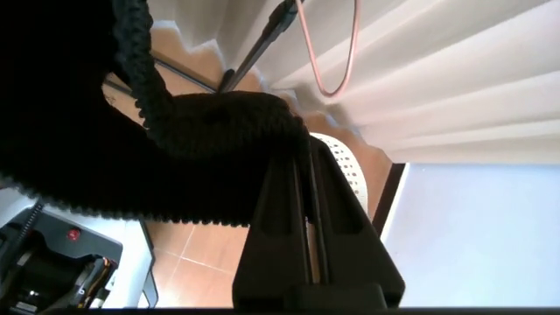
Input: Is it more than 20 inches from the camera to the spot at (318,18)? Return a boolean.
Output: true
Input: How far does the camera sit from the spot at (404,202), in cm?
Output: 135.4
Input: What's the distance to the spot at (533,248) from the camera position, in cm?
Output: 84.9
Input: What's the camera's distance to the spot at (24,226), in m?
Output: 0.767
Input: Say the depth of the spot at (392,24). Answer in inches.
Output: 25.0
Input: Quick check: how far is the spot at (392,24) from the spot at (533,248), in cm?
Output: 79.6
